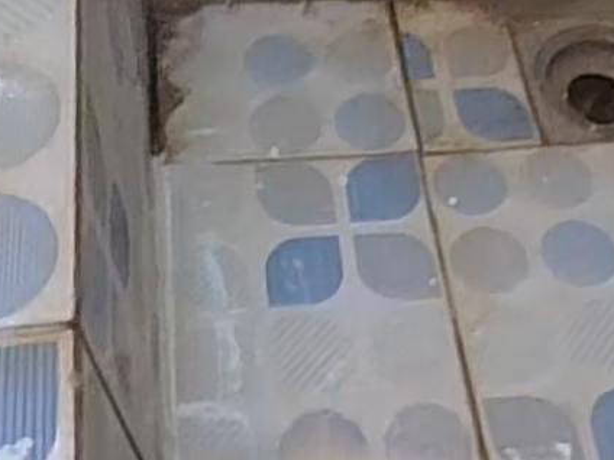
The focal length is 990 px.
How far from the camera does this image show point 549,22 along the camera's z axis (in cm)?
64.1

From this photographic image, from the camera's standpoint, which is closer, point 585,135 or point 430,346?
point 430,346

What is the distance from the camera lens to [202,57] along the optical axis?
58.7cm

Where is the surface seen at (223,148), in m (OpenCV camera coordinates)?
(-0.047, -0.046, 0.555)

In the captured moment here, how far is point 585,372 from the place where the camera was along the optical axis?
1.634 ft

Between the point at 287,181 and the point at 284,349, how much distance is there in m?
0.105

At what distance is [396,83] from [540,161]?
9.8 cm

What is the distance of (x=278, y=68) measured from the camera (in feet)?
1.951

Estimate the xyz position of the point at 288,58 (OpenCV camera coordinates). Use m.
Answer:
(-0.011, -0.104, 0.602)

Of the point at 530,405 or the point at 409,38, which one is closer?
the point at 530,405

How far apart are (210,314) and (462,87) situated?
219 mm

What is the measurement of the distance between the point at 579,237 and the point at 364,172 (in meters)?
0.124

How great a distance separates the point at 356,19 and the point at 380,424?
27.3cm

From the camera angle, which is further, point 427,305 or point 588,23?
point 588,23

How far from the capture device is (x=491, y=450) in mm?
473

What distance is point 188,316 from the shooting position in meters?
0.489

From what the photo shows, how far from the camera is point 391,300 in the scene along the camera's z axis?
51.6cm

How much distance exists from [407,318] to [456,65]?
181 millimetres

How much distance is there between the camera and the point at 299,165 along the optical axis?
0.558 metres

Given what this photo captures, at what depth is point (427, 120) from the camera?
58.3cm

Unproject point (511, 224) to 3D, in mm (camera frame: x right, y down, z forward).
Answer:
(112, -3, 545)
